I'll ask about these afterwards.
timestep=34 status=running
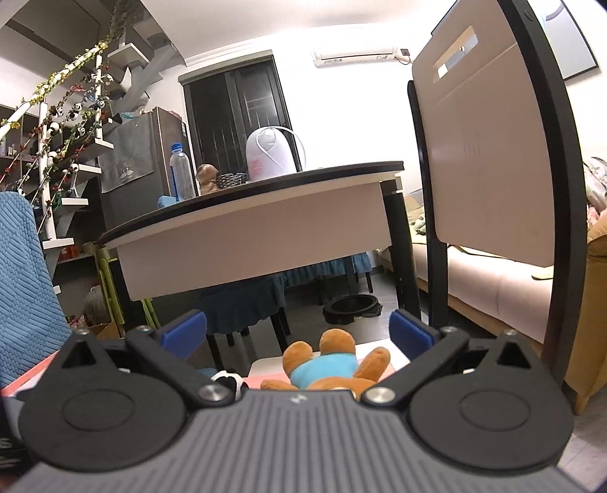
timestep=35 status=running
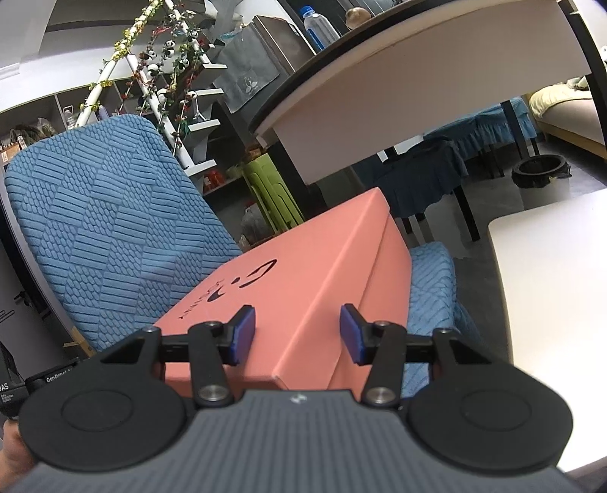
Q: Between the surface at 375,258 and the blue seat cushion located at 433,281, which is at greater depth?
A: The blue seat cushion located at 433,281
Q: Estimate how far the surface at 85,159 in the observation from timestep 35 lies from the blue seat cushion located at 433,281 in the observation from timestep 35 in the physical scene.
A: Approximately 58.0 centimeters
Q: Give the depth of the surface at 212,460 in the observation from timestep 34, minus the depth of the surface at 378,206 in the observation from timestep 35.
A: -26.4 centimeters
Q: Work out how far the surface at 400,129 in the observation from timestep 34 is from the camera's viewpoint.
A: Approximately 228.6 centimeters
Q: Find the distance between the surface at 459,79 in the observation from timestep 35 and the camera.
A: Approximately 34.1 centimeters
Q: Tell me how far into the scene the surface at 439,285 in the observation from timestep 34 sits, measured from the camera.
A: Approximately 47.4 centimeters
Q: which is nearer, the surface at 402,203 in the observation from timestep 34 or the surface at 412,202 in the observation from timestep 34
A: The surface at 402,203 in the observation from timestep 34
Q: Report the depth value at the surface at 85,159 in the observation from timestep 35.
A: Approximately 38.4 centimeters
